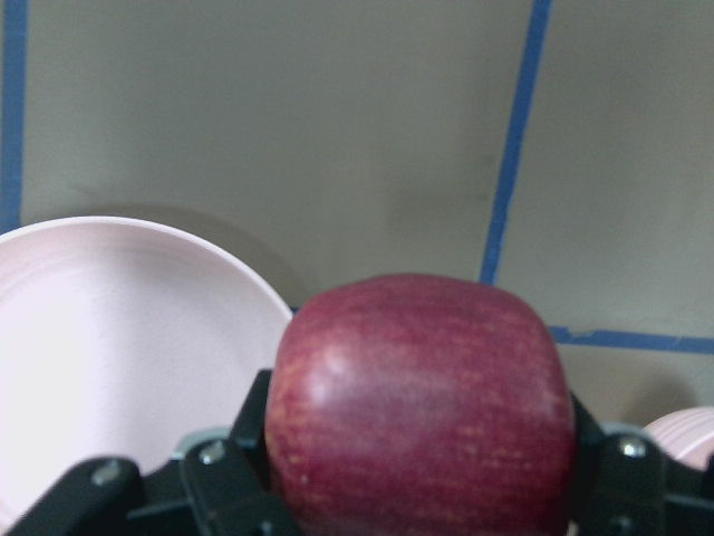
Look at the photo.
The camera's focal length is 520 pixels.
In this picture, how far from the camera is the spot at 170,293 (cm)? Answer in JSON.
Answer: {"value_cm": 25.8}
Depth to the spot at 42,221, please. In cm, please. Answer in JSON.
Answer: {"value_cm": 25.3}
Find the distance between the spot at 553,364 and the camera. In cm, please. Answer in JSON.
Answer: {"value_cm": 12.6}
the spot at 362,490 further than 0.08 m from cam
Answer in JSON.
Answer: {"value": true}
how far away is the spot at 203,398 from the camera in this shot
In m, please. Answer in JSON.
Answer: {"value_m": 0.266}
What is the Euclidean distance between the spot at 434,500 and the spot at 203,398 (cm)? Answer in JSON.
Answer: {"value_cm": 18.7}
